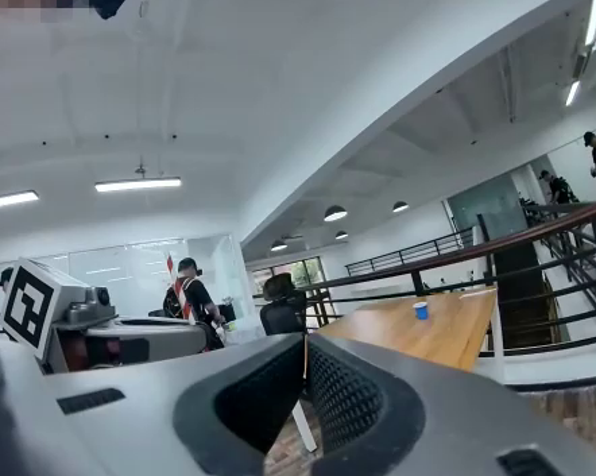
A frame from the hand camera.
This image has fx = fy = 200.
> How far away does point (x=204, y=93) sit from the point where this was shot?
I'd say 2.43 m.
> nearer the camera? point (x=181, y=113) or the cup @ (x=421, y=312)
The cup @ (x=421, y=312) is closer to the camera.
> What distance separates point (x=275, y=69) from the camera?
Estimated at 2.35 m.
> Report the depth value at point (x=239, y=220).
It's about 4.47 m away.
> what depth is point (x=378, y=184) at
Close to 6.88 m.
